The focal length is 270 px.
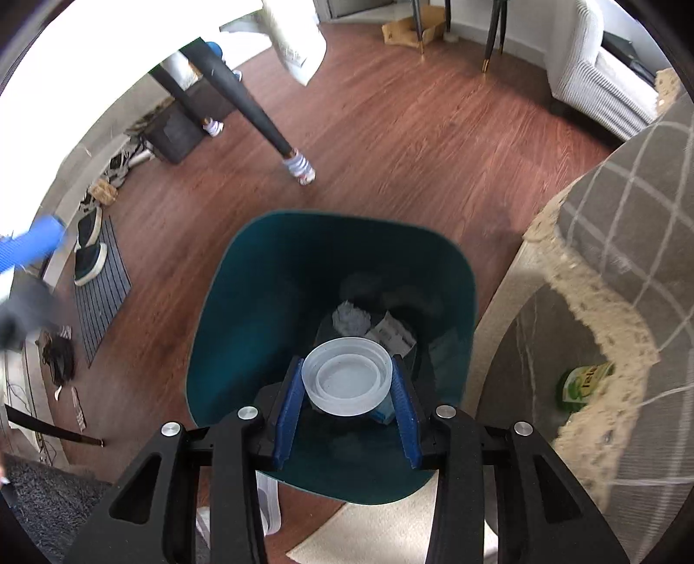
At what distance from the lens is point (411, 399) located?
8.6 cm

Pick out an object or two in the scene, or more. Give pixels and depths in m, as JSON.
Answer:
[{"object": "translucent plastic lid", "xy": [347, 375], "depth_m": 0.119}, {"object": "striped sock", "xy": [299, 169], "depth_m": 0.554}, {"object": "teal trash bin", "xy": [226, 347], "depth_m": 0.251}]

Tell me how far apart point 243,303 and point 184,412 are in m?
0.428

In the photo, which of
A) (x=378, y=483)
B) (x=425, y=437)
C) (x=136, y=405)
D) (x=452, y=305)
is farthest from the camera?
(x=136, y=405)

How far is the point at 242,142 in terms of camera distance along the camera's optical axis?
71.5cm

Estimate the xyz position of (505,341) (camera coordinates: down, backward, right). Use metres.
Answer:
(0.064, -0.302, 0.210)

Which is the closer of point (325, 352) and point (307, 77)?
point (325, 352)

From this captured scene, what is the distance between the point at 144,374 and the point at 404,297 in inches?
26.29

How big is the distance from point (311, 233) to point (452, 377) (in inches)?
7.32

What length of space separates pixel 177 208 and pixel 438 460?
88.3 centimetres

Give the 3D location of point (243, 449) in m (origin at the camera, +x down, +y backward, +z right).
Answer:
(0.045, -0.062, -0.029)

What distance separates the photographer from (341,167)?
598 millimetres

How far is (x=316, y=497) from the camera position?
385mm

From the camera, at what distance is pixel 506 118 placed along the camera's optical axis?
1.896 ft

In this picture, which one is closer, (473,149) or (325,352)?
(325,352)

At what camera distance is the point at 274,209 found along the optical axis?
0.593m

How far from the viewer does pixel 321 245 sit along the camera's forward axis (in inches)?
11.08

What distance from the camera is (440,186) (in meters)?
0.535
